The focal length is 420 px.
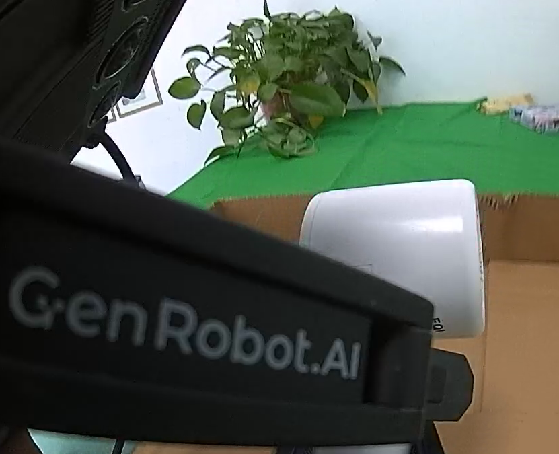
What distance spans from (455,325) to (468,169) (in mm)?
537

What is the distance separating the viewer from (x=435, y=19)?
0.911m

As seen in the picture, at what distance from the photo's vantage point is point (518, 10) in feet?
2.626

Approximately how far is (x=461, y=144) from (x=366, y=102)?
1.372 ft

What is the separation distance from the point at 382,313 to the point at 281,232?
14.03 inches

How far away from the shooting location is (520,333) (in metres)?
0.266

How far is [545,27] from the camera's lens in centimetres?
78.6

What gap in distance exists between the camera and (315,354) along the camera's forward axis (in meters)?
0.054

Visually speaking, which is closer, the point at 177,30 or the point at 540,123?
the point at 540,123

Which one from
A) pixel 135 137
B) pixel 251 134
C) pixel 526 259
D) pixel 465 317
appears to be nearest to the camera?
pixel 465 317

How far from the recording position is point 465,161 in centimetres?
61.2

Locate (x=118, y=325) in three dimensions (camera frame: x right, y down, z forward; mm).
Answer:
(-17, 9, 41)

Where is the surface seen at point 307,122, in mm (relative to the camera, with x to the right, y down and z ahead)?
(55, -237, 920)

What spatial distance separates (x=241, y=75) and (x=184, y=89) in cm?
13.2

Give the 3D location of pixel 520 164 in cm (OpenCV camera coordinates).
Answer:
(36.5, -11.5, 56.7)

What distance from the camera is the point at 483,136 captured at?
0.705 m

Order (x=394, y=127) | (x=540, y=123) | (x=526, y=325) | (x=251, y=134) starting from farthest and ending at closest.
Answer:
(x=251, y=134), (x=394, y=127), (x=540, y=123), (x=526, y=325)

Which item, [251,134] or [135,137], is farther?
[135,137]

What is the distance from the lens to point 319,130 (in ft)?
3.133

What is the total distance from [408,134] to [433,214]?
2.370 ft

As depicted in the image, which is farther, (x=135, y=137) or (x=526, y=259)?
(x=135, y=137)

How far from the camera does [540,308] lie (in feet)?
0.920

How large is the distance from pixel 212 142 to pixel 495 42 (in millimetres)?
916
